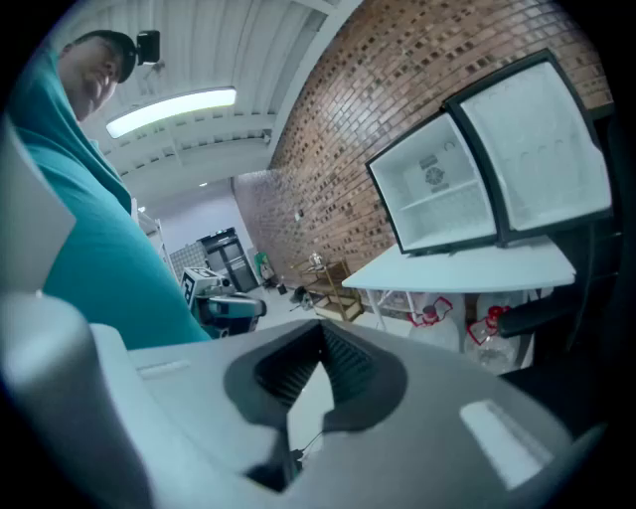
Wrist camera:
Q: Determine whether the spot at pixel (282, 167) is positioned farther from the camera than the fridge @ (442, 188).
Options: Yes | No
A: Yes
